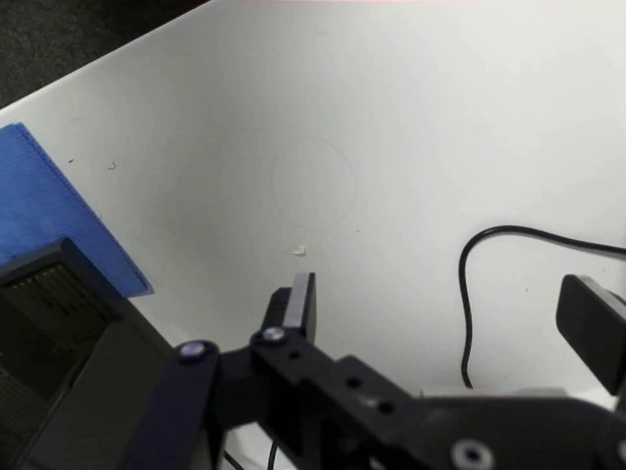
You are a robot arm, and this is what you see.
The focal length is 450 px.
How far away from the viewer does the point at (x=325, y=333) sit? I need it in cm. about 52.0 cm
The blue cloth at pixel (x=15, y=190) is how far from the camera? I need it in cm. about 44.3 cm
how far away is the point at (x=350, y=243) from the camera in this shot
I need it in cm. about 45.2 cm
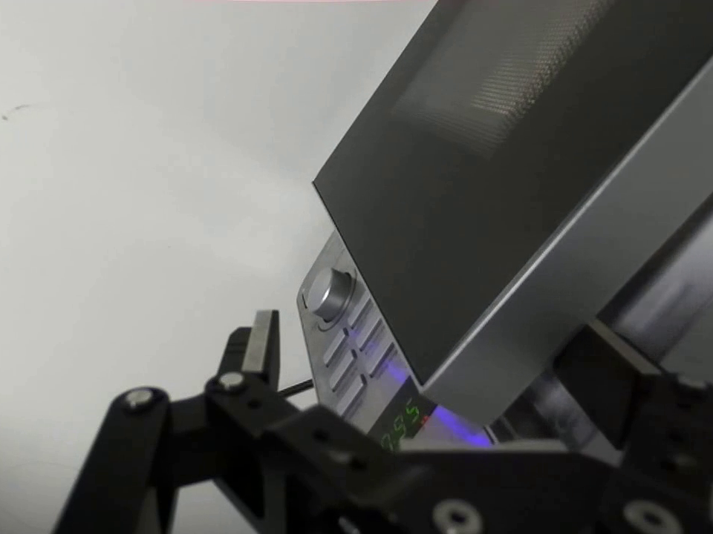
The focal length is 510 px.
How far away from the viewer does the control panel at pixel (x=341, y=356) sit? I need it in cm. about 27.2 cm
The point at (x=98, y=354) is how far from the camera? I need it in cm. about 39.0 cm
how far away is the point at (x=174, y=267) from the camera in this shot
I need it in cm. about 37.5 cm
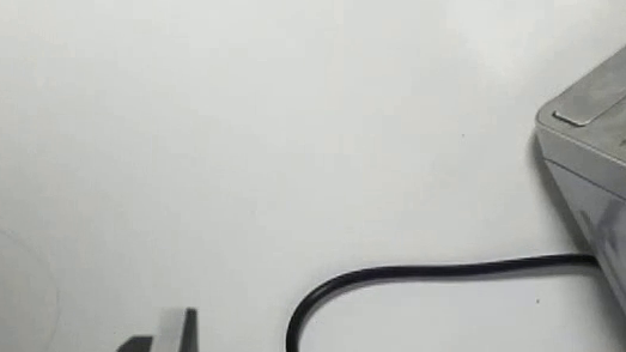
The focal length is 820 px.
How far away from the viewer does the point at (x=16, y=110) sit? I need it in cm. about 37.0 cm
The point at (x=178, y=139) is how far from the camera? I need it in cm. about 39.7 cm
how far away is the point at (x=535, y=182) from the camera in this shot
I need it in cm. about 46.4 cm
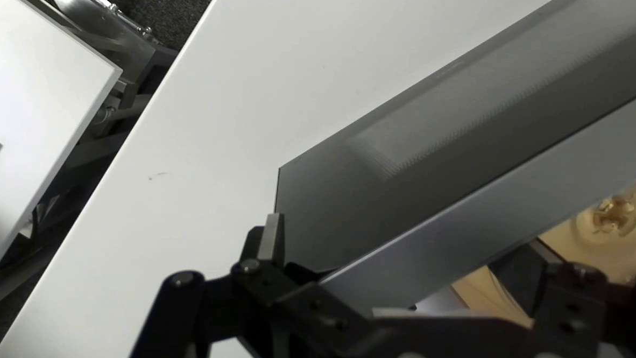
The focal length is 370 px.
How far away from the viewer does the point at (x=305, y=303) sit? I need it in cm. about 9.1 cm
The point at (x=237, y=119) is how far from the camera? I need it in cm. about 36.2 cm
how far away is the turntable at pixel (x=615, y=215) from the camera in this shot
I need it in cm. about 37.0 cm
